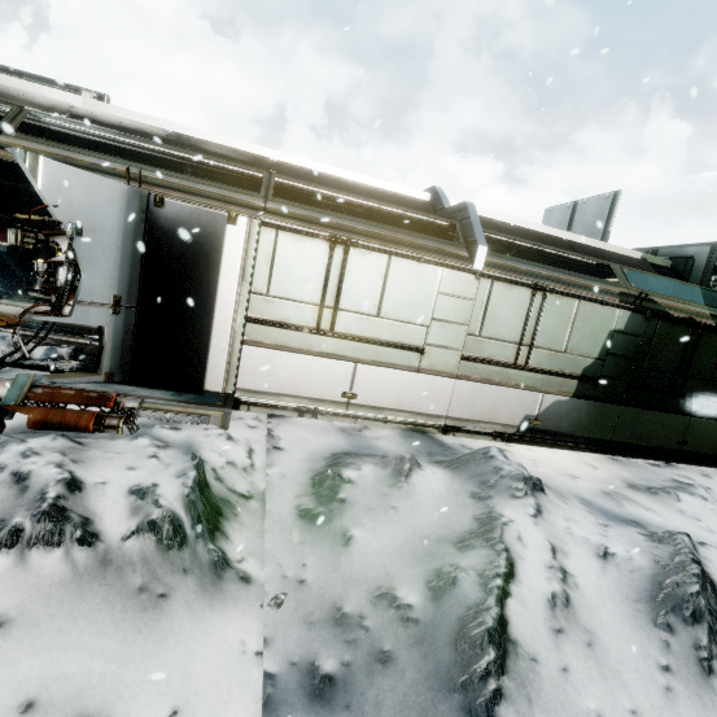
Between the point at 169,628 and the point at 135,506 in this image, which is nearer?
the point at 169,628

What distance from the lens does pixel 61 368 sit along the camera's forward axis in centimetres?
594

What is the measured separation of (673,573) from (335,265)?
5425 millimetres

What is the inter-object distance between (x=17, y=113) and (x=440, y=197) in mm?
7400

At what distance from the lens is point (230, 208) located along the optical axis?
20.4ft

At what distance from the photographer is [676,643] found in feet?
11.5

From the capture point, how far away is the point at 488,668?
2.85m

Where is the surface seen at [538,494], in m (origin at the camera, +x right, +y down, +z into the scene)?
(2.11, 1.60, 4.86)

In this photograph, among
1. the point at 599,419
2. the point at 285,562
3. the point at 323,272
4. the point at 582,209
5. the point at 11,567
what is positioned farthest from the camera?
the point at 582,209

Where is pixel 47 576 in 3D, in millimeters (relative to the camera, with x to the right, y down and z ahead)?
(-2133, 1493, 2761)

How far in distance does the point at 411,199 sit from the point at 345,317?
419cm

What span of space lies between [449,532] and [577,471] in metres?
4.02

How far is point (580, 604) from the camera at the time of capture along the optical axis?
3.64 m

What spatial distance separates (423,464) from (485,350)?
277cm

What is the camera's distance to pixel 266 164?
8337mm

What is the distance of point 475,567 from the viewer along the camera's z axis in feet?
11.9

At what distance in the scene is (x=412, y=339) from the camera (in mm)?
6906

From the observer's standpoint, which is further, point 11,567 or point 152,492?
point 152,492

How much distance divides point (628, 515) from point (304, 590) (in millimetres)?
4469

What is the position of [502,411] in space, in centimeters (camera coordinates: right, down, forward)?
(261, 97, 756)

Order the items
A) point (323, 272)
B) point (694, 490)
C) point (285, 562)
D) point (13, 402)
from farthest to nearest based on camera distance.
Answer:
point (694, 490) → point (323, 272) → point (13, 402) → point (285, 562)

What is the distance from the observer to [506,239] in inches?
340

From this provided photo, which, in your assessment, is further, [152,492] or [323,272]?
[323,272]
